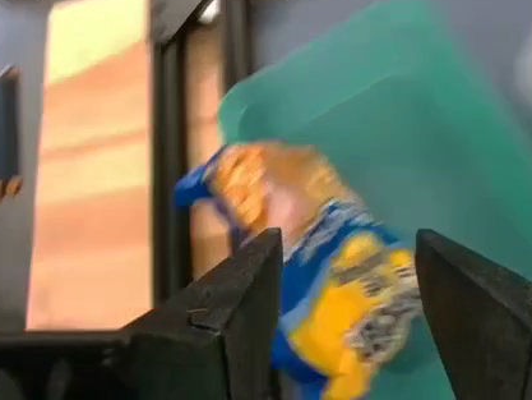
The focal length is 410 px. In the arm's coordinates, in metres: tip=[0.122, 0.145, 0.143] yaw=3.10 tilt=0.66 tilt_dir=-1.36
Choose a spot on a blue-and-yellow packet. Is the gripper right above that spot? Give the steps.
Blue-and-yellow packet: at (322, 279)
Going straight down, the gripper lands at: (365, 261)
Gap right in the image ≈ -0.016 m
Gap up in the image ≈ -0.008 m
Image right, in the arm's axes = (cos(yaw), sin(yaw)) = (cos(3.10), sin(3.10)) = (-0.999, 0.042)
Image up, in the arm's axes = (-sin(yaw), cos(yaw)) = (-0.042, -0.999)
Move = gap right × image right + gap up × image up = -0.016 × (-0.999, 0.042) + (-0.008) × (-0.042, -0.999) = (0.016, 0.007) m
Target = tip + move = (0.122, 0.145) + (0.016, 0.007) = (0.138, 0.152) m
Distance to move = √(0.016² + 0.007²) = 0.017 m
Lined up (within 0.02 m)? 0.017 < 0.02, so yes
